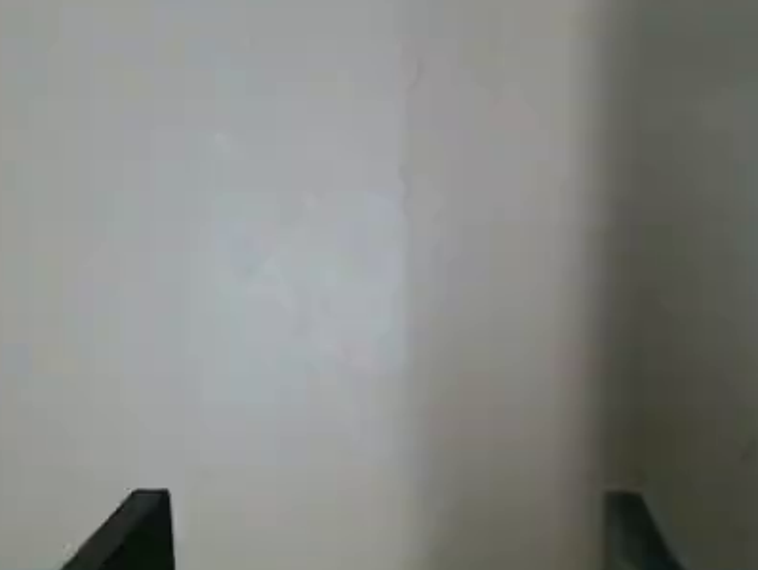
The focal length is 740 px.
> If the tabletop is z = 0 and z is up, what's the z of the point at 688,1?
about 0.0 cm
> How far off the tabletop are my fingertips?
about 43.1 cm
